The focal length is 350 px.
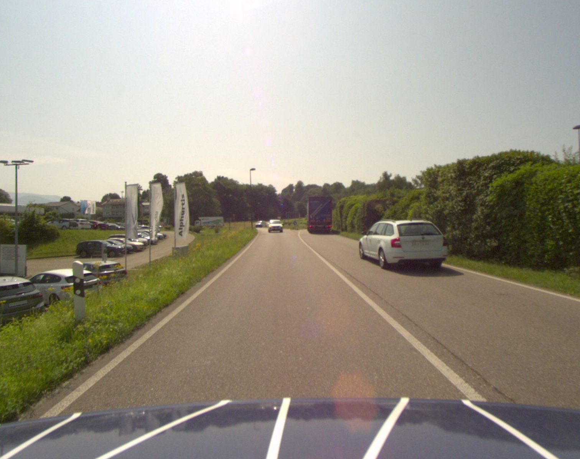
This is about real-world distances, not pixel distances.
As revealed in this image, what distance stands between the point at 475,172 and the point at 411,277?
4440 millimetres

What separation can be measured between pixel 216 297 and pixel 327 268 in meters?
4.81

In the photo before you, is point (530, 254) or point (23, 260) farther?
point (23, 260)

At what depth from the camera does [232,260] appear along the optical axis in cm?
1469

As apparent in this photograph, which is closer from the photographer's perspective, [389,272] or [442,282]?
[442,282]

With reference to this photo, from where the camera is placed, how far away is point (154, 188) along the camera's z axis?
2220 cm

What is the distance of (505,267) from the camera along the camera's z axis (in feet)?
33.6

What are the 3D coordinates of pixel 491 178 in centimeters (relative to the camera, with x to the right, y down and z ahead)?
(611, -155, 1060)

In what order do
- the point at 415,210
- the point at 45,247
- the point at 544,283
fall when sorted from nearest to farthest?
the point at 544,283 → the point at 415,210 → the point at 45,247

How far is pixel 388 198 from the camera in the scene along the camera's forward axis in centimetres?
2751

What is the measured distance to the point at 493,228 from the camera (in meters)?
10.4

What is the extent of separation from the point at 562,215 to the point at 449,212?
13.7ft

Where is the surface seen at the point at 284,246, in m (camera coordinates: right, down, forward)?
(-0.33, 1.03, 20.75)

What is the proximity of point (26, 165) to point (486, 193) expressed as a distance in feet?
82.0

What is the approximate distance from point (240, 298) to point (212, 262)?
5.06m

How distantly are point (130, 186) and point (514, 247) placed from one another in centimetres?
2094

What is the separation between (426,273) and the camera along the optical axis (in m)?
10.2

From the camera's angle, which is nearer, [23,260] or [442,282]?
[442,282]

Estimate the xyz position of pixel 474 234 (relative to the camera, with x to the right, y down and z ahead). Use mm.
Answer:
(5865, 166, 11192)

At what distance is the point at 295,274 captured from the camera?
429 inches

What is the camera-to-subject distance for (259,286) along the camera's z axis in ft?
29.5

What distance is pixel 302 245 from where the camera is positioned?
21897 mm

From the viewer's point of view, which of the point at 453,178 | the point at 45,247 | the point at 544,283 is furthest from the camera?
the point at 45,247
